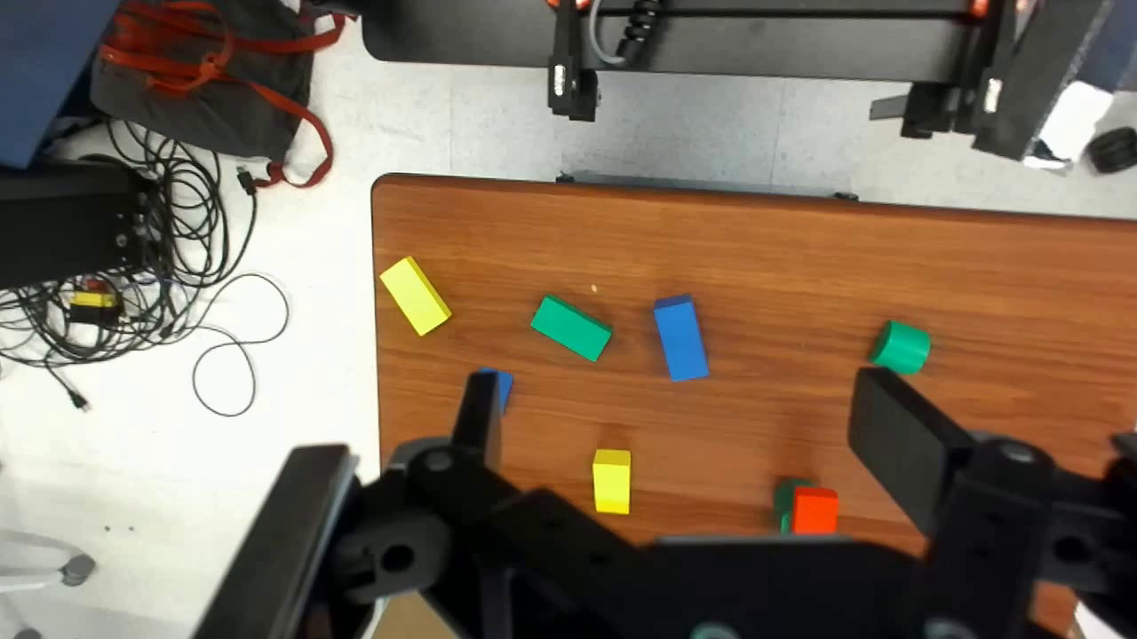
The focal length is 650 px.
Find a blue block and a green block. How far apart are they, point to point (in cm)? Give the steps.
Blue block: pixel (677, 320), depth ≈ 48.9 cm
Green block: pixel (562, 322), depth ≈ 52.6 cm
Gap across the image ≈ 8.6 cm
Depth gap = 52.6 - 48.9 = 3.7 cm
Straight-line distance = √(gap across the image² + depth gap²) = √(8.6² + 3.7²) = 9.4 cm
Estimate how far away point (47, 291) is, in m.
1.584
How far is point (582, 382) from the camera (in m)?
0.556
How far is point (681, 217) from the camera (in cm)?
50.3
